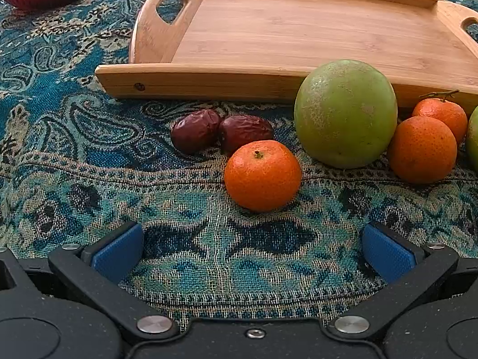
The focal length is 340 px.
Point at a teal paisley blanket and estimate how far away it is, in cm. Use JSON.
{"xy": [15, 149], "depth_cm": 17.9}
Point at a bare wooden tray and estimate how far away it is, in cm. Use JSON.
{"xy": [245, 37], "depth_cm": 28.3}
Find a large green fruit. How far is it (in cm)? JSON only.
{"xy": [345, 106], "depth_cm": 15.8}
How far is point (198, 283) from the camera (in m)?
0.128
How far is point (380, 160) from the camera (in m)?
0.183
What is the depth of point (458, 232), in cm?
14.8
